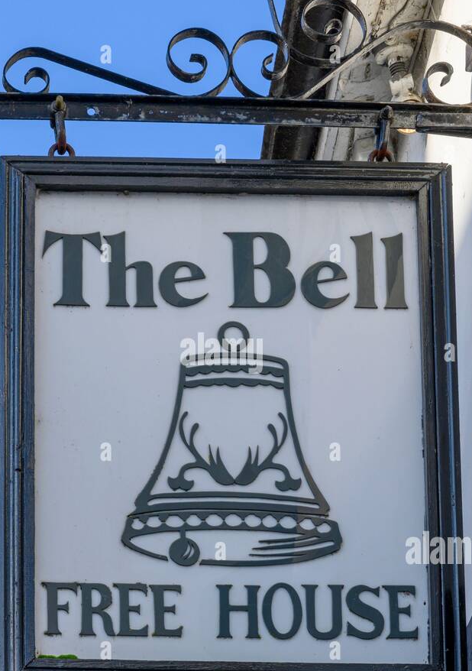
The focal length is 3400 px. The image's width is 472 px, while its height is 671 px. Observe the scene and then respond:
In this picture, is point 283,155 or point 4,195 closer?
point 4,195

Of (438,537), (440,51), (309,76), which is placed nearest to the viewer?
(438,537)

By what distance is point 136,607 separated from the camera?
7725 mm

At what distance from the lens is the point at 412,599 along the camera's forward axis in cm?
777

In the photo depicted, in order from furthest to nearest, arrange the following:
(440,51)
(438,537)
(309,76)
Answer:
1. (309,76)
2. (440,51)
3. (438,537)

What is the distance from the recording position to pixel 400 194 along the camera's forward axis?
8.56m

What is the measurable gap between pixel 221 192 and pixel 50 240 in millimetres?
459

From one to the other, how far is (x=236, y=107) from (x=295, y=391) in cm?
108

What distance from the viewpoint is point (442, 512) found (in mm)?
7946

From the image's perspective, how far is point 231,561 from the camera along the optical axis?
307 inches

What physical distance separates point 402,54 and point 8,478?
4706 mm

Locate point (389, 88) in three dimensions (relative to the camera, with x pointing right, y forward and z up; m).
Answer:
(0.57, 12.71, 0.92)

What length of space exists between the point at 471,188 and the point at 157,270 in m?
2.01

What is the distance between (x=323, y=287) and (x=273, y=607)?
1025 millimetres

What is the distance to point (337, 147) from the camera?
13500 millimetres

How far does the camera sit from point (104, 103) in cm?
904

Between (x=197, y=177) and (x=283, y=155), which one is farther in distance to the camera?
(x=283, y=155)

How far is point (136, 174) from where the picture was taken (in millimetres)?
8577

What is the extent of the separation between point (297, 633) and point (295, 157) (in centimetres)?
774

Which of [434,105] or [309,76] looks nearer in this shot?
[434,105]

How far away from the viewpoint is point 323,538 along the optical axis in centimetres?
789

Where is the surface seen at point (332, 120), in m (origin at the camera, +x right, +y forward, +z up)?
(0.26, 9.04, 0.57)

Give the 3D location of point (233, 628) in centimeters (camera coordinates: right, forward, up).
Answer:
(-1, 771, -66)
